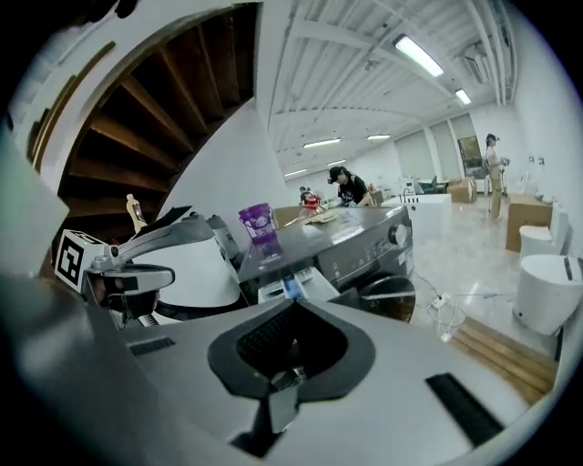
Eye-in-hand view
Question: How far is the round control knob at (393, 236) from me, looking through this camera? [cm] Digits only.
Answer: 38.3

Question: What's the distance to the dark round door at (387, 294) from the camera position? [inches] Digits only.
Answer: 14.0

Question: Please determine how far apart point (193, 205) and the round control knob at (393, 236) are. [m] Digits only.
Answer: 1.864

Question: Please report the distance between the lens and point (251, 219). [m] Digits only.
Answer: 0.644

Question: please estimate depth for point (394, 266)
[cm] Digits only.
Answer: 40.2

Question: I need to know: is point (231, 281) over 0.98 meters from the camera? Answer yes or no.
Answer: no

